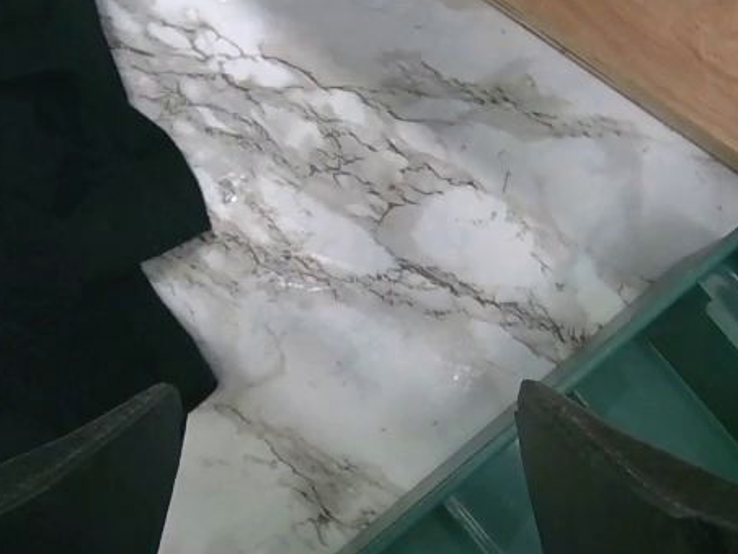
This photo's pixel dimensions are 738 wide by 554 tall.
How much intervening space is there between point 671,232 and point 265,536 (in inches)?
9.41

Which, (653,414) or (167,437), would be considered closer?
(167,437)

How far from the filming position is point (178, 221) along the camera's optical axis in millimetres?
307

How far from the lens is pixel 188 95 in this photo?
0.320 metres

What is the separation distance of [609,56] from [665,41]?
28 millimetres

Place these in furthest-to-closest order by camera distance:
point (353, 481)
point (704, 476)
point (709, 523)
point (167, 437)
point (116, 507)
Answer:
1. point (353, 481)
2. point (167, 437)
3. point (116, 507)
4. point (704, 476)
5. point (709, 523)

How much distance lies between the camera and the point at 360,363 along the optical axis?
299 mm

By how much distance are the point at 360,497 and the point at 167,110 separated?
20.8 centimetres

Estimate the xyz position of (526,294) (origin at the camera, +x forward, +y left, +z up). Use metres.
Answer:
(0.303, -0.075, -0.009)

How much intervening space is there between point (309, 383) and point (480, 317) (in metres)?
0.086

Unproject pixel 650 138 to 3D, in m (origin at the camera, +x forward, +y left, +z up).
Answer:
(0.313, -0.137, 0.067)

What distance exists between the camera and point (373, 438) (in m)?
0.294

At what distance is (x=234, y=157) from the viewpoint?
0.315 m

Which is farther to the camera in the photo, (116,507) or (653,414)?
(653,414)

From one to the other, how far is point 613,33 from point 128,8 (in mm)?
238

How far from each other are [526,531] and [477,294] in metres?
0.111

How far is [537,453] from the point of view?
0.131 meters

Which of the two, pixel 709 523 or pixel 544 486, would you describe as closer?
pixel 709 523

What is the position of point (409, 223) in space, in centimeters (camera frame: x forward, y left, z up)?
(30.9, -1.9, 2.5)

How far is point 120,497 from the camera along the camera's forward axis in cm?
11.2

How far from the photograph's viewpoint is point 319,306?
30.3cm

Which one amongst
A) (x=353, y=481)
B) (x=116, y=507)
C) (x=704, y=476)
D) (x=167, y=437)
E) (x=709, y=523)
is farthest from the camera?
(x=353, y=481)

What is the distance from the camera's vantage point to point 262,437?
11.60 inches
